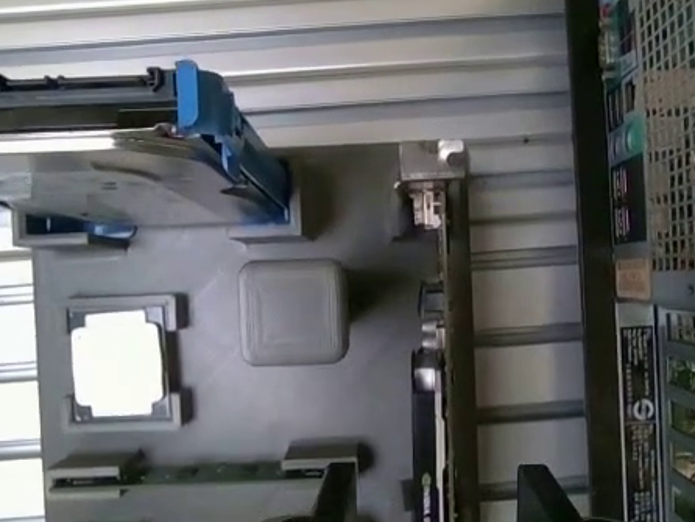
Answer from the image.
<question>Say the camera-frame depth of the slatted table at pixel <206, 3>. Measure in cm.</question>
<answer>32.4</answer>
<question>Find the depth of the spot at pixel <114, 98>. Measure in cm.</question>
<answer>16.4</answer>
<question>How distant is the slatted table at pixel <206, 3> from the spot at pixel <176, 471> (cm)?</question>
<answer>23.4</answer>
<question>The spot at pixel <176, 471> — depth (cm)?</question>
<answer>29.7</answer>
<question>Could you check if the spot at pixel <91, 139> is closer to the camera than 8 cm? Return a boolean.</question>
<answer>False</answer>
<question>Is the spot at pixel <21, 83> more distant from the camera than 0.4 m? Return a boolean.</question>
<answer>False</answer>
